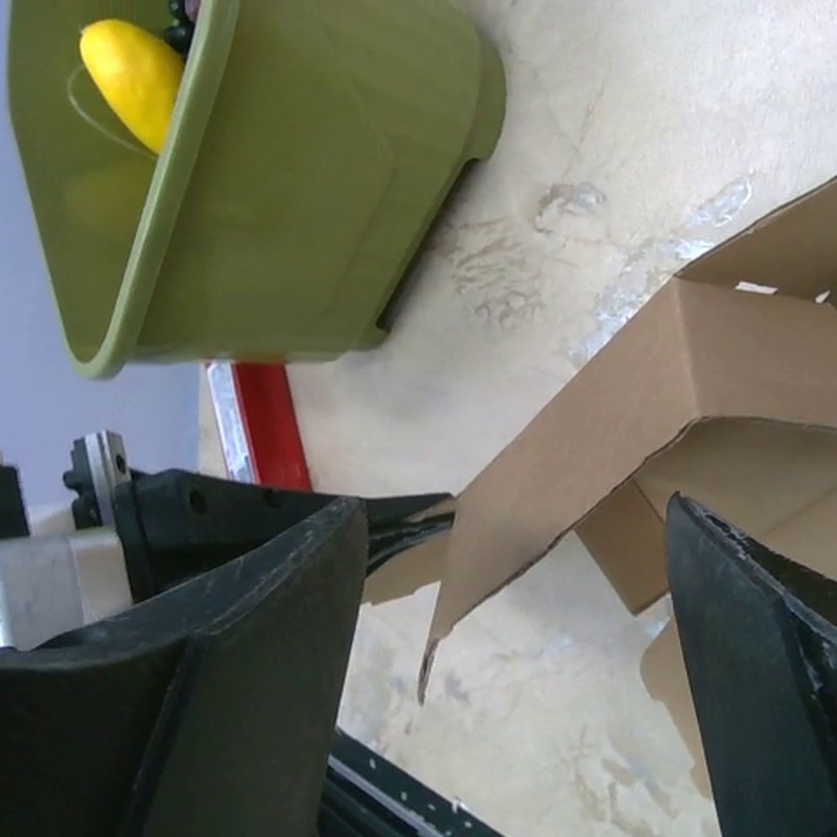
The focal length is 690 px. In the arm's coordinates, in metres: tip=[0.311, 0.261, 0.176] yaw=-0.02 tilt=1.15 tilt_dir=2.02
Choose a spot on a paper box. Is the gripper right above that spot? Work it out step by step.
Paper box: pixel (778, 408)
Spot straight below the gripper: (814, 498)
Offset right in the image ≈ 0.039 m (as if seen from straight overhead; perspective puts the point's pixel left of the landing spot)
Offset up in the image ≈ 0.023 m
Image right, in the arm's axes = (cos(yaw), sin(yaw)) = (cos(-0.02), sin(-0.02)) = (1.000, -0.020)
Image up, in the arm's axes = (-sin(yaw), cos(yaw)) = (0.020, 1.000)
Move = offset right × image right + offset up × image up = 0.039 × (1.000, -0.020) + 0.023 × (0.020, 1.000) = (0.039, 0.022) m
Target = tip + move = (0.311, 0.261) + (0.039, 0.022) = (0.350, 0.283) m
Length of the move = √(0.039² + 0.022²) = 0.045 m
Lined up (within 0.02 m)? 0.045 ≥ 0.02, so no
